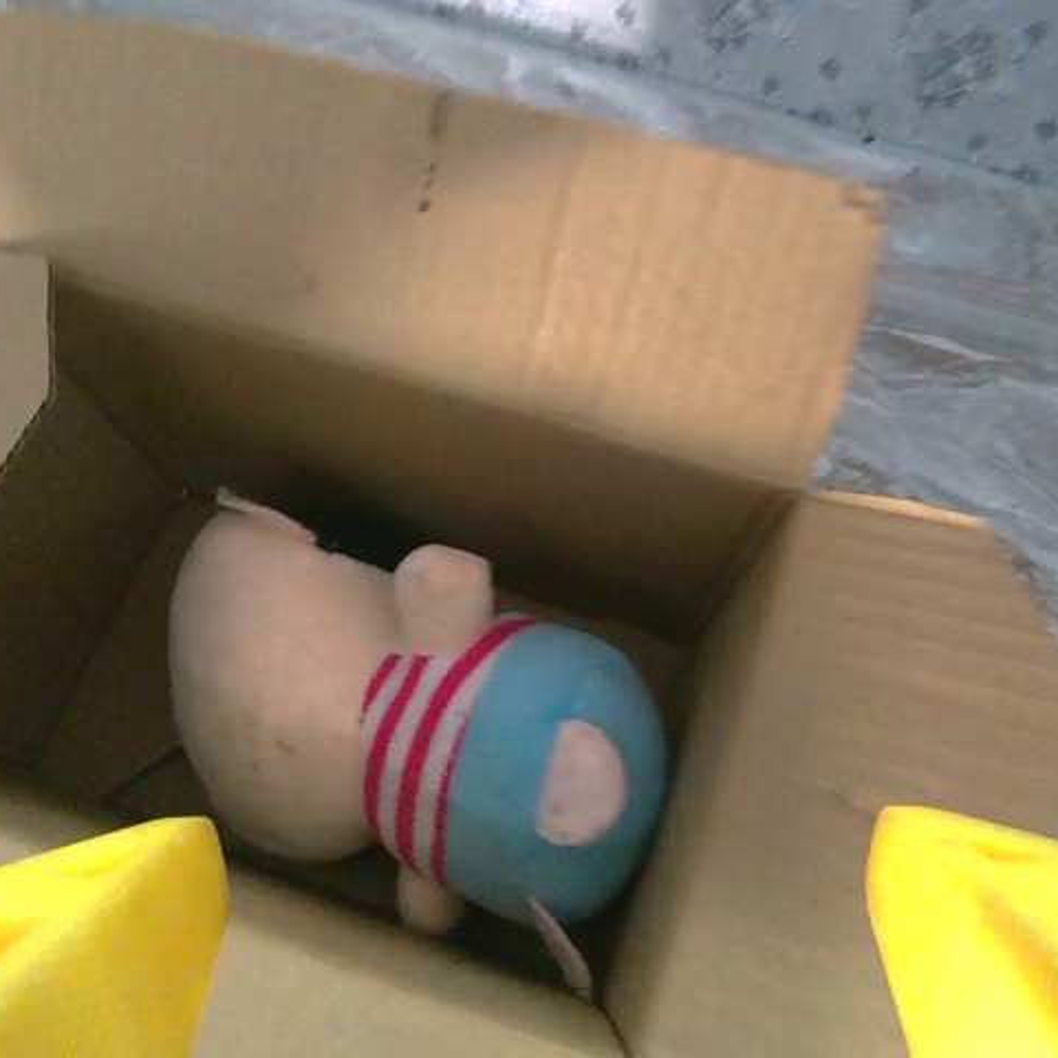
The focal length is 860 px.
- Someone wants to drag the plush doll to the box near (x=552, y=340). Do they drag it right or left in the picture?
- Right
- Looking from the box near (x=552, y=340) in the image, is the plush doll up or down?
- Down
